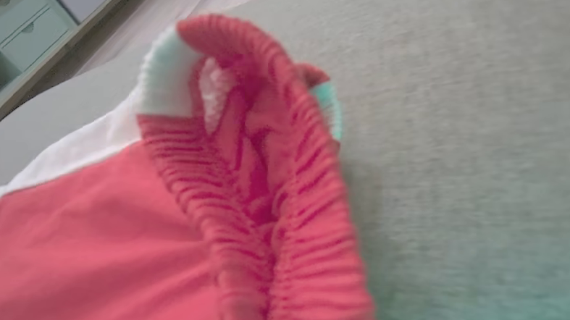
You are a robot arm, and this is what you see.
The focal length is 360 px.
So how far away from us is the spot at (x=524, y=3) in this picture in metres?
I'd say 0.133 m.

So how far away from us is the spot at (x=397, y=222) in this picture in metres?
I'd say 0.094 m.

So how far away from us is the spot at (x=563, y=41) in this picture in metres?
I'd say 0.112 m.

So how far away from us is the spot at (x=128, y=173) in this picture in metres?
I'd say 0.138 m.

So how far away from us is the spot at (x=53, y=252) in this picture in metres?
I'd say 0.134 m.

